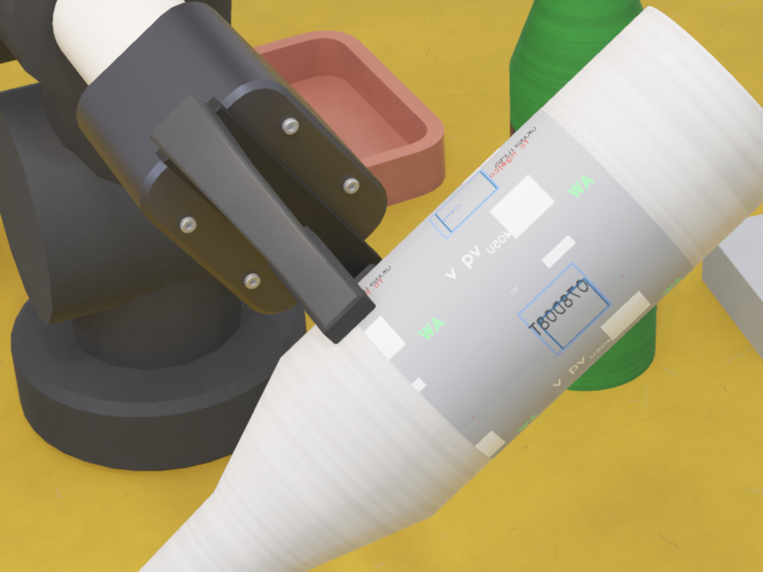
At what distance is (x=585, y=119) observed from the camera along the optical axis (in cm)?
59.8

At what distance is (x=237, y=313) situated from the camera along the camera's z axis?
3.044 ft

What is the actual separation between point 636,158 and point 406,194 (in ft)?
1.565

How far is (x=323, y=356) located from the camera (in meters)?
0.606

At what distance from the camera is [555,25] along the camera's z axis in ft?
2.823

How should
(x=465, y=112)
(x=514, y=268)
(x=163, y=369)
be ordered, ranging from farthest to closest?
(x=465, y=112), (x=163, y=369), (x=514, y=268)

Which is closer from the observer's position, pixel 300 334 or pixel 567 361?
pixel 567 361

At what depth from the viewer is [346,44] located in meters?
1.139

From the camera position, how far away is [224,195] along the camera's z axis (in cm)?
62.9

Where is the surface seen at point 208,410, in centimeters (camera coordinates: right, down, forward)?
(-6.8, 4.9, 89.8)

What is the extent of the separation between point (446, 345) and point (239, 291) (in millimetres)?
129

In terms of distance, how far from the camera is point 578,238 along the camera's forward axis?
592mm

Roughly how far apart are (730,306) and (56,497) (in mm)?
297

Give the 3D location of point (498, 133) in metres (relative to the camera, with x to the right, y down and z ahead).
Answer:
(0.057, -0.074, 1.112)

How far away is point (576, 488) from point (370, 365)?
0.313m

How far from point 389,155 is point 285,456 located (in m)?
0.462

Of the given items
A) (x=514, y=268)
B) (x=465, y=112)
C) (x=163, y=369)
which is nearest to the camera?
(x=514, y=268)

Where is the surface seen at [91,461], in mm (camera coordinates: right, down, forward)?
(-116, 70, 914)

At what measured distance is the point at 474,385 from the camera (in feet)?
1.957

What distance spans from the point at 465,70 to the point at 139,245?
34.3 cm

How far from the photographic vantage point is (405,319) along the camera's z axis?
0.598 meters

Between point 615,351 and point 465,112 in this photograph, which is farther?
point 465,112
